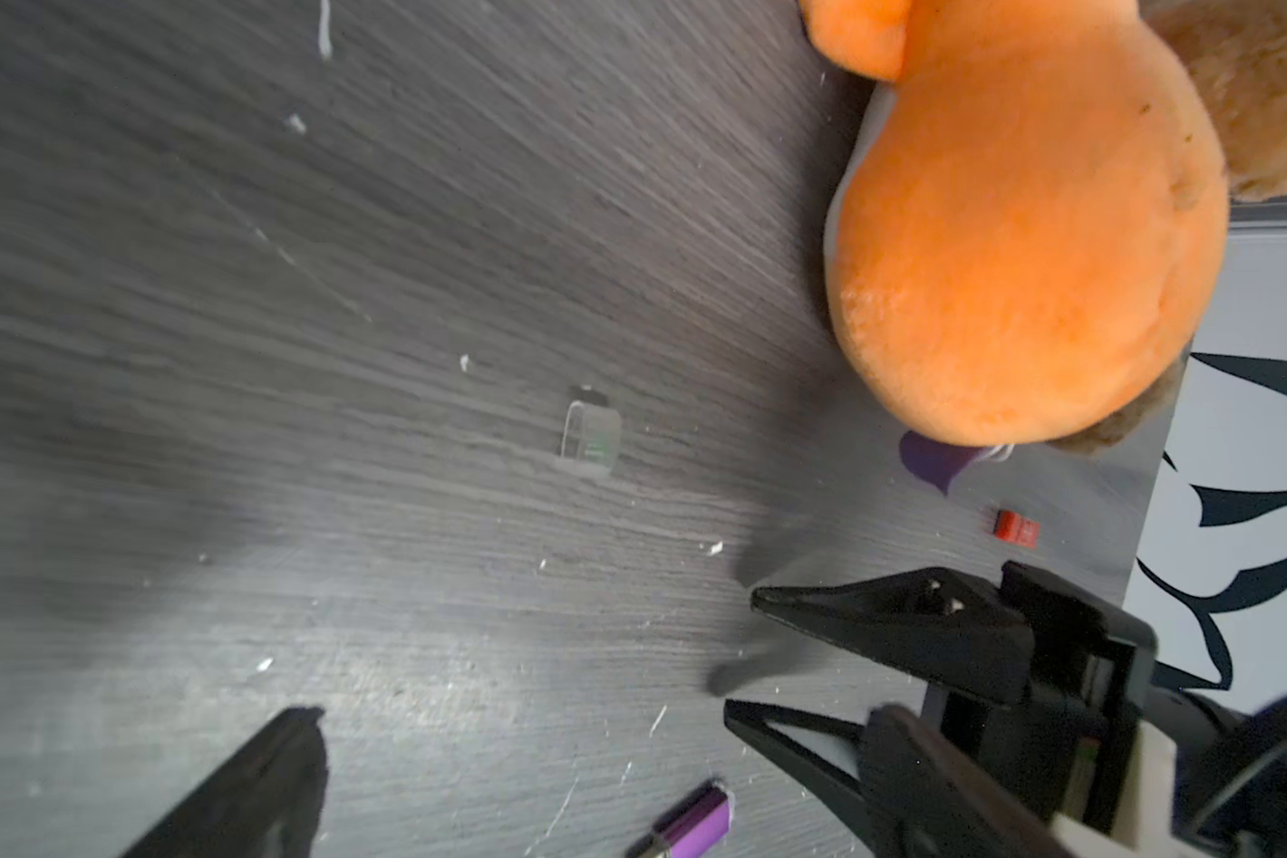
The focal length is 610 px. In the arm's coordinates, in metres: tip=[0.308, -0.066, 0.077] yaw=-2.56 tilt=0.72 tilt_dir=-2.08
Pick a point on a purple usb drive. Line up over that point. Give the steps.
Purple usb drive: pixel (695, 828)
Spot straight below the gripper: (422, 597)
Error right in the picture ≈ 0.094 m
Error up in the picture ≈ -0.108 m
Picture right, in the arm's axes = (cos(yaw), sin(yaw)) = (cos(-2.56), sin(-2.56)) = (-0.836, -0.549)
Picture up, in the arm's axes = (-sin(yaw), cos(yaw)) = (0.549, -0.836)
Move = error right * picture right + error up * picture up = 0.094 * (-0.836, -0.549) + (-0.108) * (0.549, -0.836) = (-0.138, 0.039) m
New position = tip + move = (0.308, -0.066) + (-0.138, 0.039) = (0.170, -0.027) m
Length of the move = sqrt((-0.138)^2 + 0.039^2) = 0.143 m
Lined up to begin with (within 0.02 m)? 0.143 >= 0.02, so no
